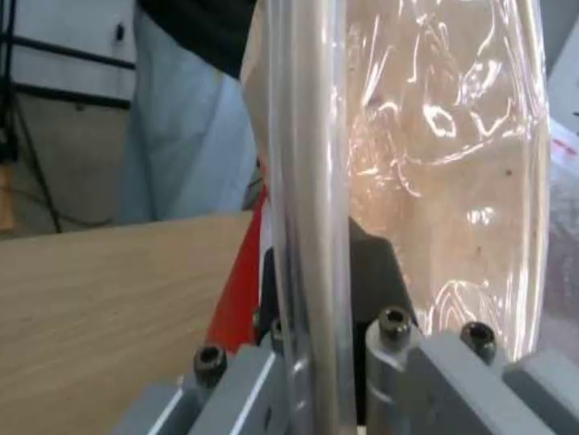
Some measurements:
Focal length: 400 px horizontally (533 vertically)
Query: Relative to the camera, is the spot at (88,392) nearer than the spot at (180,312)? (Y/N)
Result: Y
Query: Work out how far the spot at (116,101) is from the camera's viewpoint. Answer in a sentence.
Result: That's 271.3 cm.
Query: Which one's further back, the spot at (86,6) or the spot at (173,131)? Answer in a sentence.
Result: It would be the spot at (86,6).
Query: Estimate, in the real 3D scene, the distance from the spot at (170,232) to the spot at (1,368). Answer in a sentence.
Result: That's roughly 24.7 cm.
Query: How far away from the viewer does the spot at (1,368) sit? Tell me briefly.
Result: 32.1 cm.
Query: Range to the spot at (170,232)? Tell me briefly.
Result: Around 54.4 cm.
